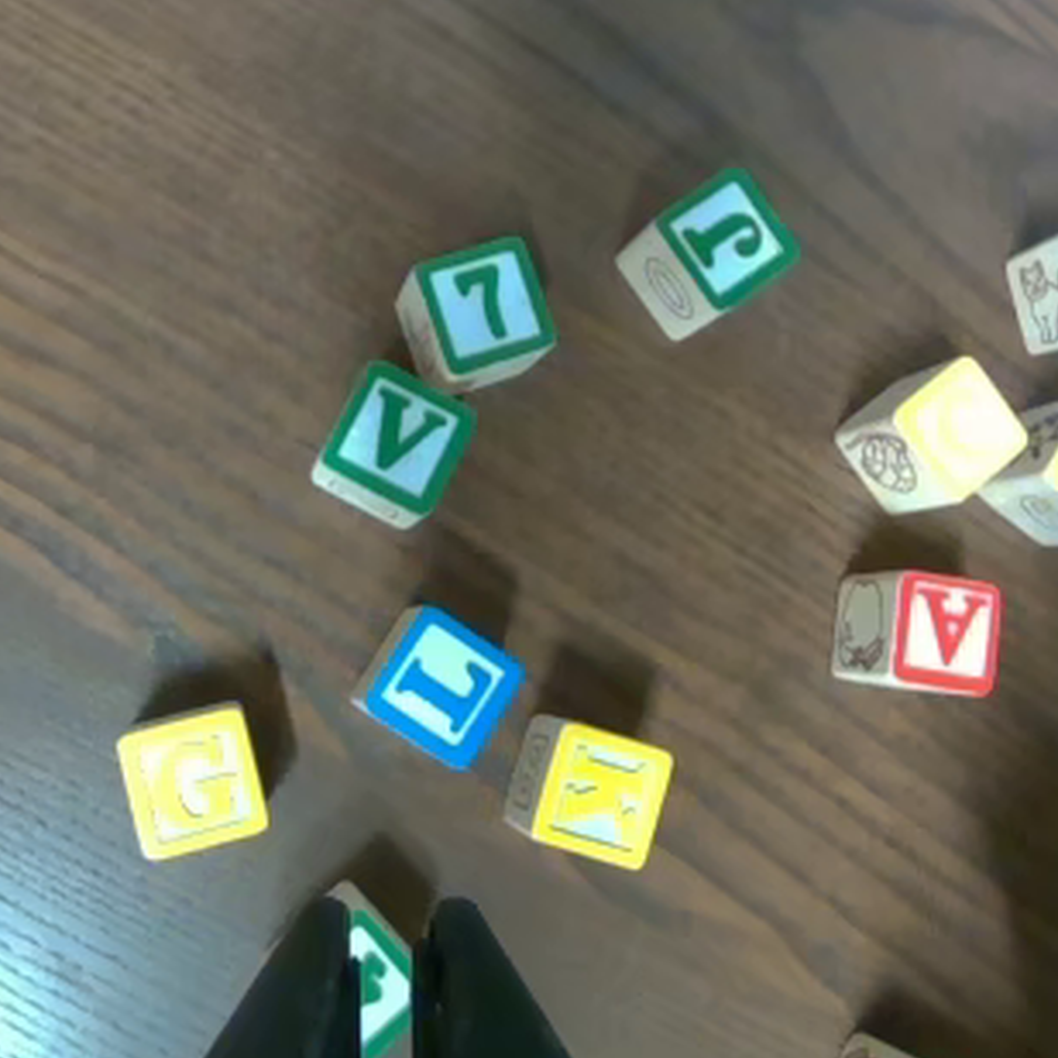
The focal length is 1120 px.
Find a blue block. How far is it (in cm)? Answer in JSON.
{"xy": [441, 692], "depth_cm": 27.1}
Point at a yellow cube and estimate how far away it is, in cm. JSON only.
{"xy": [187, 753], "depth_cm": 26.2}
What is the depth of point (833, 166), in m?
0.327
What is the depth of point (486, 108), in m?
0.314
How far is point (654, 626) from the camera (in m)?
0.310
